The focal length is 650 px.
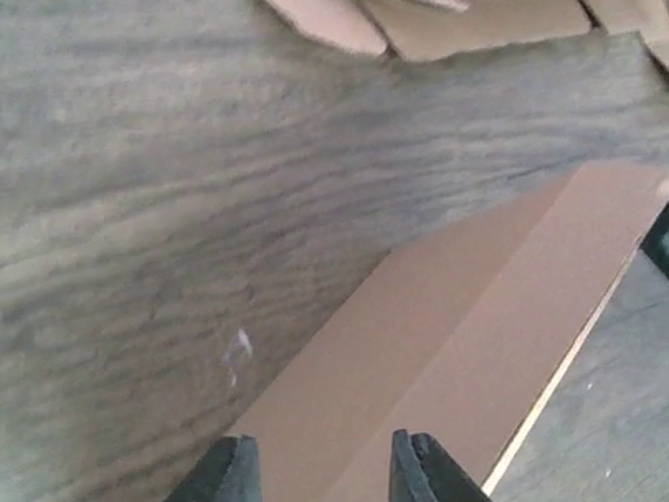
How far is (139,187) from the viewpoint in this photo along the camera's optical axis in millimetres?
278

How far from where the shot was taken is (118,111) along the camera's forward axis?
28.1cm

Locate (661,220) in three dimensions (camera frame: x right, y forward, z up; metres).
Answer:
(0.104, 0.206, 0.010)

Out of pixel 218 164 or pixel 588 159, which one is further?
pixel 588 159

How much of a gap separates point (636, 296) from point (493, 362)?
282 millimetres

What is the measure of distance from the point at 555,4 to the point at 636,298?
197 mm

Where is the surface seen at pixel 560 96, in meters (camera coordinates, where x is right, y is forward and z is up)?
(0.147, 0.419, 0.100)

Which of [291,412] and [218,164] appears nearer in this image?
[291,412]

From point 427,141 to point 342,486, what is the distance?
0.234m

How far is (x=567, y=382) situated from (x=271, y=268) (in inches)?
7.42

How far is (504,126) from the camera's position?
390 millimetres

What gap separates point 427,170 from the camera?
0.355 meters

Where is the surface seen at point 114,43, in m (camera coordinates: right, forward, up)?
(-0.099, 0.287, 0.093)

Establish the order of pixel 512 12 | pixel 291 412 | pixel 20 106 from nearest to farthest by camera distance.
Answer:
pixel 291 412
pixel 20 106
pixel 512 12

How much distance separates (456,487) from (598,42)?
0.450m

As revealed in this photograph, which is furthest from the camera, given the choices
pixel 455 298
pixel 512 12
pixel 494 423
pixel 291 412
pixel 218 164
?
pixel 512 12

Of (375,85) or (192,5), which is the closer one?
(192,5)

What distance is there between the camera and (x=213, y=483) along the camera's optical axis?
7.5 centimetres

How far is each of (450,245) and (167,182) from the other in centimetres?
12.6

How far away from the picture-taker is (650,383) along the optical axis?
1.318 feet

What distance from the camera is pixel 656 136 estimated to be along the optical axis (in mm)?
459

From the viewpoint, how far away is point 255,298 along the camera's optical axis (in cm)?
29.3

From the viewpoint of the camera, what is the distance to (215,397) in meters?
0.275
